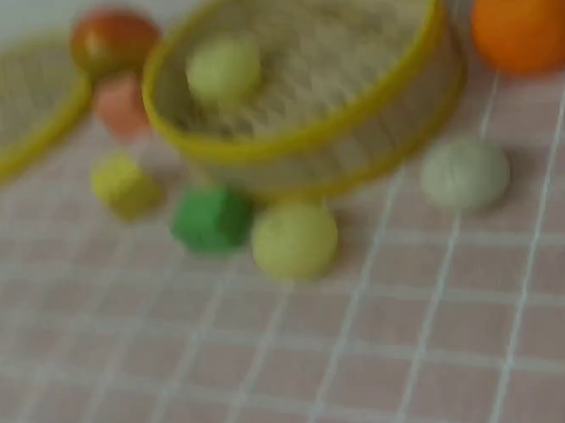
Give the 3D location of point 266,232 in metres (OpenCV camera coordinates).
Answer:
(-0.009, 0.012, 0.452)

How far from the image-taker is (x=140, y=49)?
2.090 feet

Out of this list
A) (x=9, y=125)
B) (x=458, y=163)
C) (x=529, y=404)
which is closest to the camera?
(x=529, y=404)

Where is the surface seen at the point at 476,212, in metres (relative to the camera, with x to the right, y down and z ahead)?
(0.109, 0.000, 0.423)

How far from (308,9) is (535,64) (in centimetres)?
17.1

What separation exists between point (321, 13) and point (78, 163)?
0.743 ft

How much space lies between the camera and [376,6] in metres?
0.51

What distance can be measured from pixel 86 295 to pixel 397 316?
0.23 metres

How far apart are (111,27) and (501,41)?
0.32 m

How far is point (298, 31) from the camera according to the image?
54.0 centimetres

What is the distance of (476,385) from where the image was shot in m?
0.37

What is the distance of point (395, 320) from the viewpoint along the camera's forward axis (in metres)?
0.41

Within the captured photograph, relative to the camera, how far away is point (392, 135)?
45.5 centimetres

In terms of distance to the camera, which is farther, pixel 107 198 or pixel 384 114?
pixel 107 198

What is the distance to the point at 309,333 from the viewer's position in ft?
1.42

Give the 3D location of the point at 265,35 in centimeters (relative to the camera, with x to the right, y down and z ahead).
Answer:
(-1.2, -12.5, 55.7)

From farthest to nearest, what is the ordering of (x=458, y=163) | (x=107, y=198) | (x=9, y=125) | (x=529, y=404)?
(x=9, y=125) → (x=107, y=198) → (x=458, y=163) → (x=529, y=404)

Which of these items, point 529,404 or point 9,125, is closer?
point 529,404

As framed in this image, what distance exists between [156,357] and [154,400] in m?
0.03

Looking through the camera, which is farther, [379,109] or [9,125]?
[9,125]

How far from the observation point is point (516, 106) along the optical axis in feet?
1.48

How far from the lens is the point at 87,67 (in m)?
0.65

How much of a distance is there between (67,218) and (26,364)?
4.57 inches
